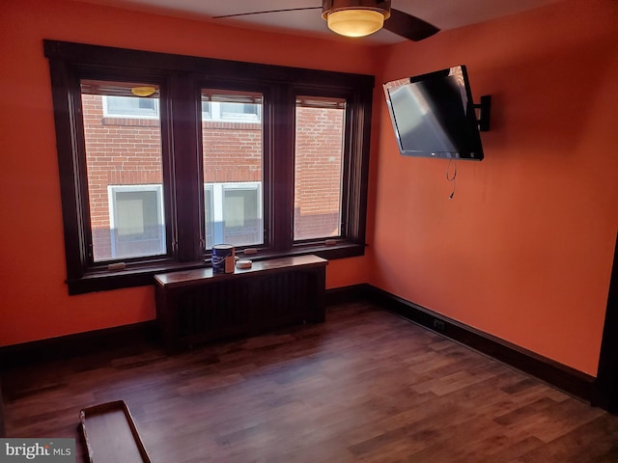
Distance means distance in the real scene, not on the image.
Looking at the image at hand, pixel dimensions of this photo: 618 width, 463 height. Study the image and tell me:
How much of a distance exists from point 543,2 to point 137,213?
312cm

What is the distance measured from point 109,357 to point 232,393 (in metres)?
1.06

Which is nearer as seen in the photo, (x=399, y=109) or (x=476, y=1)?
(x=476, y=1)

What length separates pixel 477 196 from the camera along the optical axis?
3.30 m

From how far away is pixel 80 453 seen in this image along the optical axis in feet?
7.25

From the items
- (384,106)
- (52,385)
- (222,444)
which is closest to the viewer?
(222,444)

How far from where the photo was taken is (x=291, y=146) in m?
3.87

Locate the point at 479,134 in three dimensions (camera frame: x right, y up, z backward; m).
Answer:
(1.15, 0.66, -2.95)

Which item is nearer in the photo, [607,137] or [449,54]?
[607,137]

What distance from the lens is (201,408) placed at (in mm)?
2596

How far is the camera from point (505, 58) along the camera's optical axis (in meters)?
3.01

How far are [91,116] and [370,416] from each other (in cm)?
275

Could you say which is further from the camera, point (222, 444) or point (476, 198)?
point (476, 198)

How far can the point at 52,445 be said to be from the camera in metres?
2.20

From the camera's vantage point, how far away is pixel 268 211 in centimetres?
392

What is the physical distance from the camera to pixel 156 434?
92.8 inches

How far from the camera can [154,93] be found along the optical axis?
10.8 feet

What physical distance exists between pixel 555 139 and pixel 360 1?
5.46 ft

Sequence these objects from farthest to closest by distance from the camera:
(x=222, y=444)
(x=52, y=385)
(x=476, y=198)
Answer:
(x=476, y=198) → (x=52, y=385) → (x=222, y=444)

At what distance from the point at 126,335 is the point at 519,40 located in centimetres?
352

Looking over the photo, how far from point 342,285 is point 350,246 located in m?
0.41

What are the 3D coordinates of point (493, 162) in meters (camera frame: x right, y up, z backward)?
(1.34, 0.50, -3.16)

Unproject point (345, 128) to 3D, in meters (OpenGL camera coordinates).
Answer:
(0.35, 0.99, -4.20)
